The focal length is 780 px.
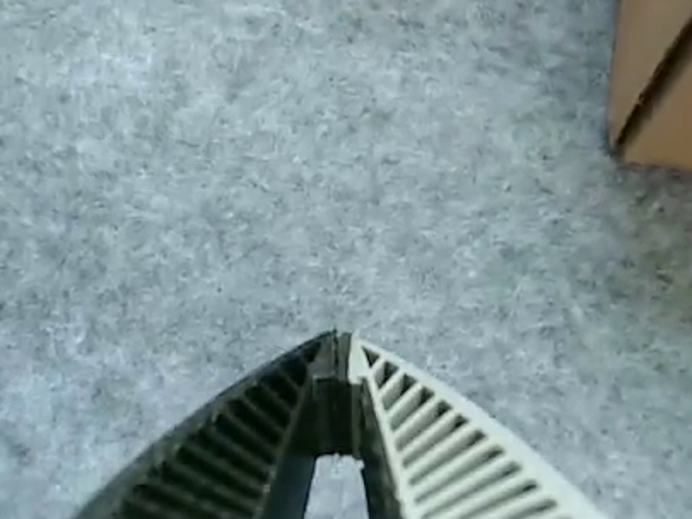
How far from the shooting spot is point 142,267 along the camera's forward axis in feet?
0.528

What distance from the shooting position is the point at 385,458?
9.8cm

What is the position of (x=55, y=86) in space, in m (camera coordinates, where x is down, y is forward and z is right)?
(-0.038, 0.172, -0.064)

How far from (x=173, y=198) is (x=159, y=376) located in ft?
0.122

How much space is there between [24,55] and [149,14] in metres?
0.029

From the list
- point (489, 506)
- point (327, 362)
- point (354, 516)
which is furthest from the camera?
point (354, 516)

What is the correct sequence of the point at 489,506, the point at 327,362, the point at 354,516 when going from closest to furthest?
1. the point at 489,506
2. the point at 327,362
3. the point at 354,516

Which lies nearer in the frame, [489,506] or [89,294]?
[489,506]

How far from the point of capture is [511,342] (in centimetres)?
15.8

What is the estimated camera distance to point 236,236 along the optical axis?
0.162 meters

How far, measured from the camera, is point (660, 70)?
0.464ft

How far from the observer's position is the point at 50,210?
0.539 feet

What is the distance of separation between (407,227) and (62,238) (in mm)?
72

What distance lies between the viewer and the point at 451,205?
16.5 centimetres

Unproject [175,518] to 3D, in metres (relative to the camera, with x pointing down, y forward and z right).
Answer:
(0.029, 0.088, -0.019)

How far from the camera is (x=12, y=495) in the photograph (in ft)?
0.486

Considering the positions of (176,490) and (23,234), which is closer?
(176,490)

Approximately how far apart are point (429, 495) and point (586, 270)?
0.086 meters

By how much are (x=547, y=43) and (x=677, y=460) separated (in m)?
0.094

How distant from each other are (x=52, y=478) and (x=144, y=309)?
0.035m

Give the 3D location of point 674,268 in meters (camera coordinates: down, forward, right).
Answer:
(0.002, 0.163, 0.069)

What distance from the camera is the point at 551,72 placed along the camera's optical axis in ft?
0.571
